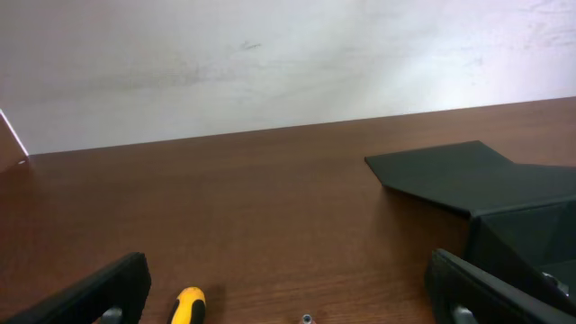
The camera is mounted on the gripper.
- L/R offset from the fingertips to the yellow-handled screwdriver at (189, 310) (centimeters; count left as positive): +8.1
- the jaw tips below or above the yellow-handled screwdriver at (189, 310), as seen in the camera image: above
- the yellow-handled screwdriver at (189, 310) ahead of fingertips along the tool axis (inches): 3.5
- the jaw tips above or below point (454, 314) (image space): above
